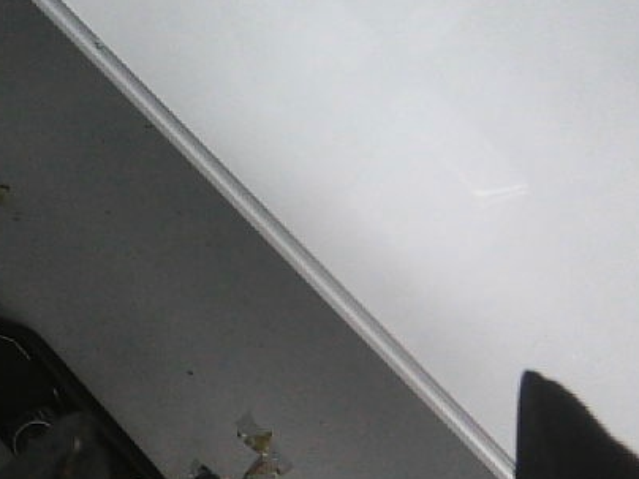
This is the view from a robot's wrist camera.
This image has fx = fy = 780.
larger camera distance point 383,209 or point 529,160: point 383,209
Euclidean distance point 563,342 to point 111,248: 0.864 meters
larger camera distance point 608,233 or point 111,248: point 111,248
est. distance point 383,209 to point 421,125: 0.054 meters
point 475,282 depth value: 0.402 meters
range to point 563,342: 0.387 meters
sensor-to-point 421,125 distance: 0.382 meters
